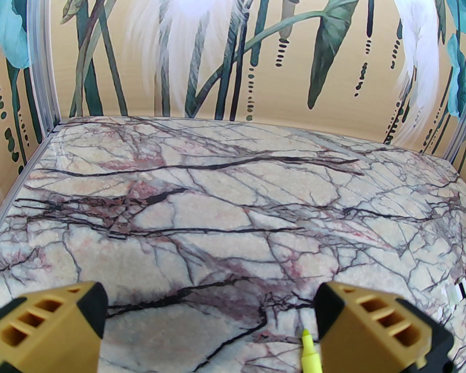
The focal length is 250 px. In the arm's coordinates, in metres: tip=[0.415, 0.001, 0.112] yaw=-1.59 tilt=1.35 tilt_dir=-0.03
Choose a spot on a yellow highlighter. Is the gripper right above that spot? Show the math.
Yellow highlighter: at (311, 359)
Spot straight below the gripper: (193, 339)
Offset right in the image ≈ 0.091 m
Offset up in the image ≈ -0.031 m
Image right, in the arm's axes = (cos(yaw), sin(yaw)) = (cos(-1.59), sin(-1.59)) = (-0.019, -1.000)
Image up, in the arm's axes = (-sin(yaw), cos(yaw)) = (1.000, -0.019)
Move = offset right * image right + offset up * image up = 0.091 * (-0.019, -1.000) + (-0.031) * (1.000, -0.019) = (-0.033, -0.090) m
Goal = tip + move = (0.415, 0.001) + (-0.033, -0.090) = (0.382, -0.089) m
Length of the move = sqrt((-0.033)^2 + (-0.090)^2) = 0.096 m
Lined up (within 0.02 m)? 0.096 >= 0.02, so no
